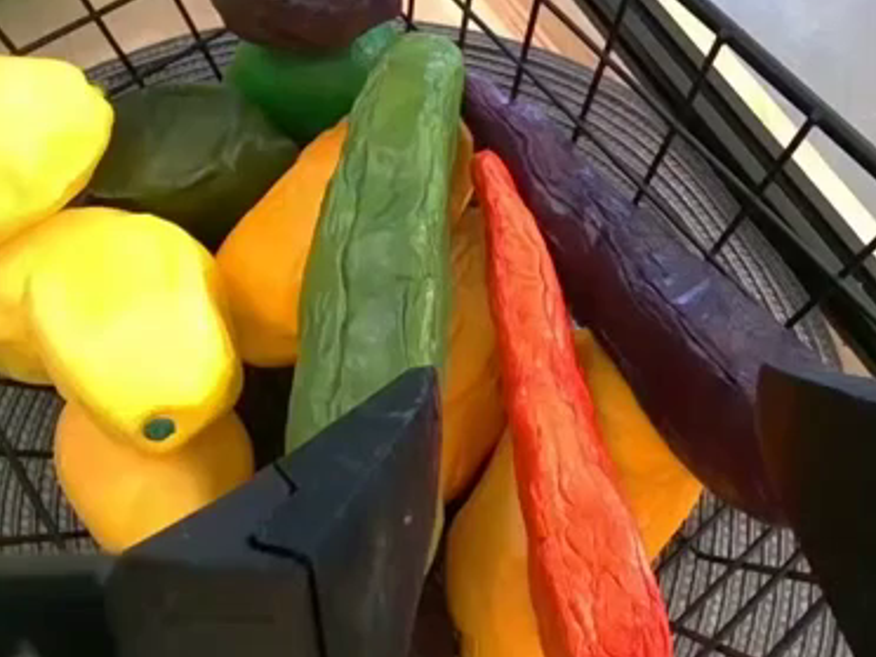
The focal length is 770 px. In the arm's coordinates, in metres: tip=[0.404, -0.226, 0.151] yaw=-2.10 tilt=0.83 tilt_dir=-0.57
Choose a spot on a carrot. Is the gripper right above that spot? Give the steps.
Carrot: pixel (599, 606)
Going straight down, the gripper lands at: (567, 492)
Offset right in the picture ≈ 0.006 m
Offset up in the picture ≈ -0.024 m
Picture right, in the arm's axes = (cos(yaw), sin(yaw)) = (cos(-2.10), sin(-2.10)) = (-0.505, -0.863)
Picture up, in the arm's axes = (-sin(yaw), cos(yaw)) = (0.863, -0.505)
Move = offset right × picture right + offset up × picture up = 0.006 × (-0.505, -0.863) + (-0.024) × (0.863, -0.505) = (-0.024, 0.007) m
Target = tip + move = (0.404, -0.226) + (-0.024, 0.007) = (0.380, -0.219) m
Length of the move = √((-0.024)² + 0.007²) = 0.025 m
Lined up (within 0.02 m)? 0.025 ≥ 0.02, so no
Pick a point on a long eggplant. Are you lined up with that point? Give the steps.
Long eggplant: pixel (688, 335)
Going straight down, the gripper lands at: (567, 492)
Offset right in the picture ≈ 0.032 m
Offset up in the picture ≈ 0.040 m
Picture right, in the arm's axes = (cos(yaw), sin(yaw)) = (cos(-2.10), sin(-2.10)) = (-0.505, -0.863)
Picture up, in the arm's axes = (-sin(yaw), cos(yaw)) = (0.863, -0.505)
Move = offset right × picture right + offset up × picture up = 0.032 × (-0.505, -0.863) + 0.040 × (0.863, -0.505) = (0.018, -0.048) m
Target = tip + move = (0.404, -0.226) + (0.018, -0.048) = (0.422, -0.274) m
Length of the move = √(0.018² + (-0.048)²) = 0.051 m
Lined up (within 0.02 m)? 0.051 ≥ 0.02, so no
